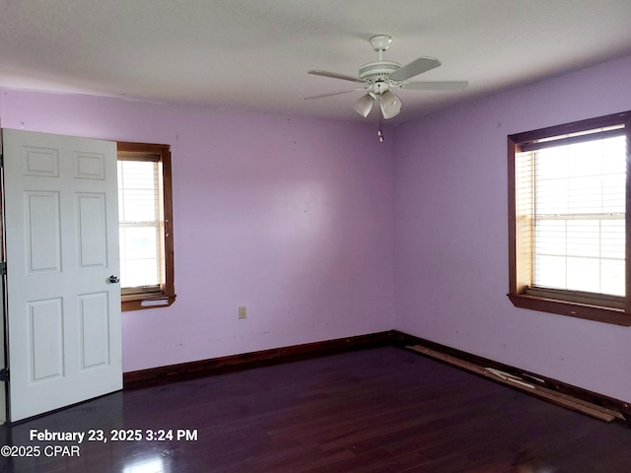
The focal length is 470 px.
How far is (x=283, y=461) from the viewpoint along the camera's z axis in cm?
262

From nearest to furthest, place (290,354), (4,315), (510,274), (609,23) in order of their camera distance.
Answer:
(609,23) → (4,315) → (510,274) → (290,354)

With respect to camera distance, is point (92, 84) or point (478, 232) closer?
point (92, 84)

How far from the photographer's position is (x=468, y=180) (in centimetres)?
433

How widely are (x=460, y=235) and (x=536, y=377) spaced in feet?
4.60

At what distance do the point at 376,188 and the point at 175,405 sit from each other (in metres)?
3.05

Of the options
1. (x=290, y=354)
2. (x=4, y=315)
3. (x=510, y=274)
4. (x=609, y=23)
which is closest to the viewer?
(x=609, y=23)

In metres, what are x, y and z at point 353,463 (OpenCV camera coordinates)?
(0.21, 1.26, 2.59)

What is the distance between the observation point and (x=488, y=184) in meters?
4.13

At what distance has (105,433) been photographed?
3.00 meters

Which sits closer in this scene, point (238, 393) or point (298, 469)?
point (298, 469)

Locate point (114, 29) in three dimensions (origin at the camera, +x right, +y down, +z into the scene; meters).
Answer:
(-1.08, -1.12, 2.52)

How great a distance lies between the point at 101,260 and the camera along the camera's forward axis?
366 cm

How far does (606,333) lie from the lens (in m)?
3.25

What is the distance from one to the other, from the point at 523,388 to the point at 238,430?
2.21 m

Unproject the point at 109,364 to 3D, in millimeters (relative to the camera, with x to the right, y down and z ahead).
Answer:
(-1628, 1011, 3705)

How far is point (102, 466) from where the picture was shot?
260 centimetres

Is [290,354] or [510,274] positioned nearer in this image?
[510,274]

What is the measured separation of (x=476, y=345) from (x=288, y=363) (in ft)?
5.76

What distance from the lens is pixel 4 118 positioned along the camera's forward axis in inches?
139

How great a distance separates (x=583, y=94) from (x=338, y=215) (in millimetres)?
2487

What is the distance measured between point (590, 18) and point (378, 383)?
289 cm

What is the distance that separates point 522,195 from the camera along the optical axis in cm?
386
